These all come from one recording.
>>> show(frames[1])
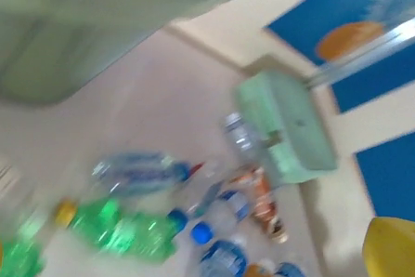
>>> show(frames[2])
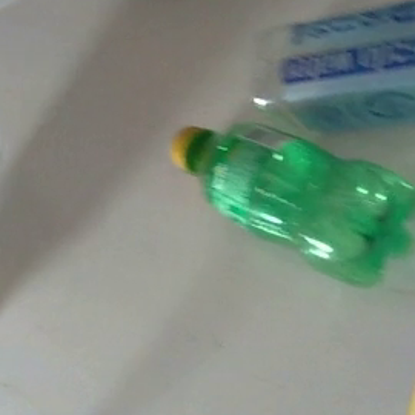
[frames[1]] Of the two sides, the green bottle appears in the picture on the left.
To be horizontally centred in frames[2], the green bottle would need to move left.
